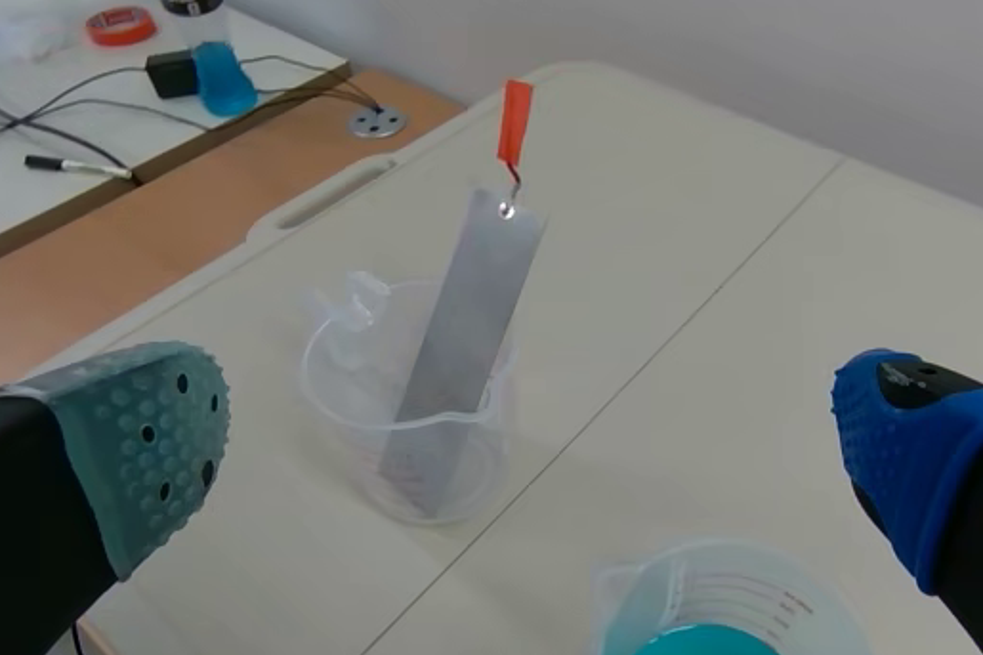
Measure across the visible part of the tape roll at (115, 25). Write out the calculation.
Actual size ~ 9.3 cm
Edge pixels: (87, 38), (151, 17)
Size in pixels = sqrt((151 - 87)**2 + (38 - 17)**2) = 67 px
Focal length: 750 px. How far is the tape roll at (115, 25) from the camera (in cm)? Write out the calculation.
Depth = focal length * actual size / size in pixels = 750 * 9.3 / 67 = 104.1 cm
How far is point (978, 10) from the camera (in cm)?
57.5
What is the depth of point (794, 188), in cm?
54.4
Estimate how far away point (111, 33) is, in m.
1.093
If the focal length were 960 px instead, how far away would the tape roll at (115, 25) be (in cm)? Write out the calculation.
Depth = focal length * actual size / size in pixels = 960 * 9.3 / 67 = 133.3 cm
